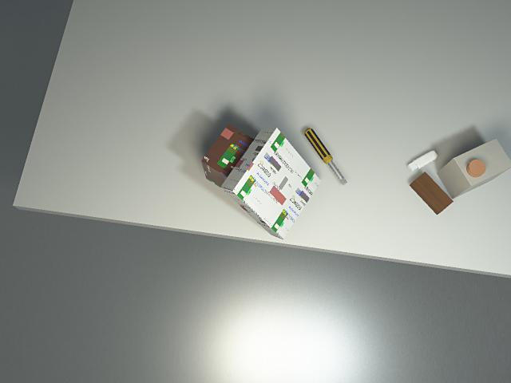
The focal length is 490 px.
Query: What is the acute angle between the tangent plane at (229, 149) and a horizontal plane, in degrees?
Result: approximately 0 degrees
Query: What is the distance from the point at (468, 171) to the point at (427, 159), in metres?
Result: approximately 0.090 meters
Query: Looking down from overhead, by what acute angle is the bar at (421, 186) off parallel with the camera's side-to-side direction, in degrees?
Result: approximately 51 degrees
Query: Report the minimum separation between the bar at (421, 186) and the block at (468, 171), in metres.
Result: approximately 0.010 meters
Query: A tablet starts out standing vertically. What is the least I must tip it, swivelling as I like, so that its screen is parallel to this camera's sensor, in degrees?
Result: approximately 73 degrees
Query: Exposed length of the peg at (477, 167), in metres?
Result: approximately 0.011 meters
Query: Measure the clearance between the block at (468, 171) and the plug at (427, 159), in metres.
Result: approximately 0.021 meters
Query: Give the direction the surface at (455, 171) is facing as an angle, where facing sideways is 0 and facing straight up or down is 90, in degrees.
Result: approximately 0 degrees
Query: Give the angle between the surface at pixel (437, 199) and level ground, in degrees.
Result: approximately 0 degrees
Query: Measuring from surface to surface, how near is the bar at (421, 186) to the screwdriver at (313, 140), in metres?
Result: approximately 0.107 meters
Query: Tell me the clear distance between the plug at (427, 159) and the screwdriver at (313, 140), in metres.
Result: approximately 0.112 meters
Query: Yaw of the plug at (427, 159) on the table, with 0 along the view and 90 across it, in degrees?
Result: approximately 59 degrees
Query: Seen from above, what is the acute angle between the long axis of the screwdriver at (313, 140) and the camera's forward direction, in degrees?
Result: approximately 33 degrees
